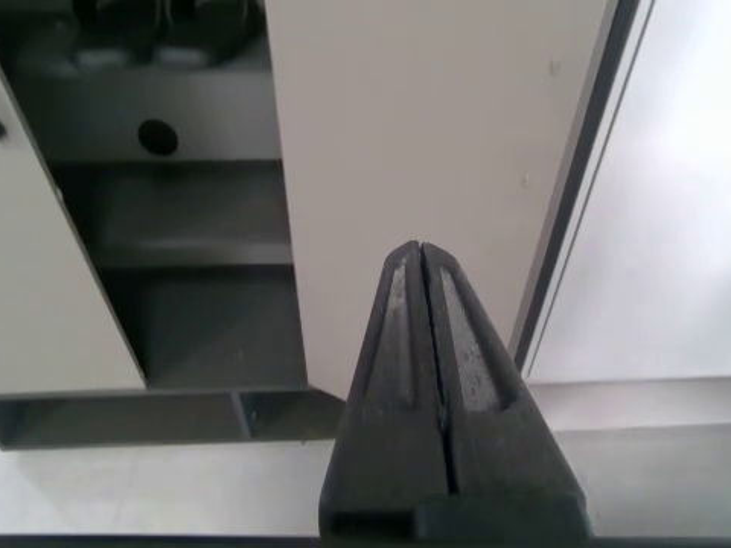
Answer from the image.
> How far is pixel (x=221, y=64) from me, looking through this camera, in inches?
13.8 in
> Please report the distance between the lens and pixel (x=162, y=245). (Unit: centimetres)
45.4 cm
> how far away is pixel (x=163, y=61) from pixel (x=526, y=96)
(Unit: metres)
0.236 m
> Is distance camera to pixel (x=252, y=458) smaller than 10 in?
no
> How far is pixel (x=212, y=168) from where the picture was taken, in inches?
21.4 in
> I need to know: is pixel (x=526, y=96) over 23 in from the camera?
no
